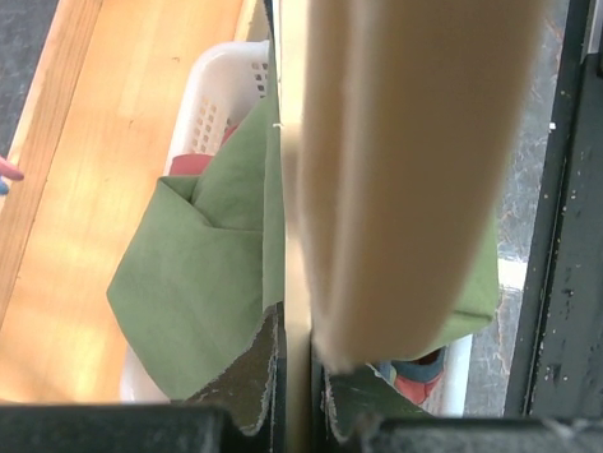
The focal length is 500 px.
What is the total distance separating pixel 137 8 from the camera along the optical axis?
0.62 meters

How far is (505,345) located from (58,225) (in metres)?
0.49

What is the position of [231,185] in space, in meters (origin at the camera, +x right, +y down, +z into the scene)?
(-0.046, -0.026, 0.329)

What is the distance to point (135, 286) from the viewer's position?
0.35m

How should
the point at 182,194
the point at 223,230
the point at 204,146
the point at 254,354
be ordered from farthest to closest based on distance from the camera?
the point at 204,146
the point at 182,194
the point at 223,230
the point at 254,354

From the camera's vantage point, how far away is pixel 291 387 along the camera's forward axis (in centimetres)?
9.0

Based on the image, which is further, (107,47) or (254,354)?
(107,47)

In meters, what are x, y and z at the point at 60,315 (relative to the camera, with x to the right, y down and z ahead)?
(-0.257, 0.095, 0.529)

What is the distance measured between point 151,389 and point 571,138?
18.15 inches

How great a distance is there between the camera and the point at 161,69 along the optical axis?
59.4cm

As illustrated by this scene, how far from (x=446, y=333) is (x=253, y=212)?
0.15m

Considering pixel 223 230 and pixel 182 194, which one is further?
pixel 182 194

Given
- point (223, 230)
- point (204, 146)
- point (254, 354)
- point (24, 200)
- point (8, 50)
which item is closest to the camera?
point (254, 354)

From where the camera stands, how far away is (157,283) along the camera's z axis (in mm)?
339

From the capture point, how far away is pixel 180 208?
33.1cm

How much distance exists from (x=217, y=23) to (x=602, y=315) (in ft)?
1.69

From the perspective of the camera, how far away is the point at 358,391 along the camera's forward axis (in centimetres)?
8.2

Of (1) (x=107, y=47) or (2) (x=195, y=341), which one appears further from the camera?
(1) (x=107, y=47)

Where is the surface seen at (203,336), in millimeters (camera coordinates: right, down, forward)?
(-64, 71, 321)

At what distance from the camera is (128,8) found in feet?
2.05

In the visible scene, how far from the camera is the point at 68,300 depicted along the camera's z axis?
0.53 m

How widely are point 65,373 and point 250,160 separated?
0.34 m

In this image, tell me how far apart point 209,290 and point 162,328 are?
5.8 cm
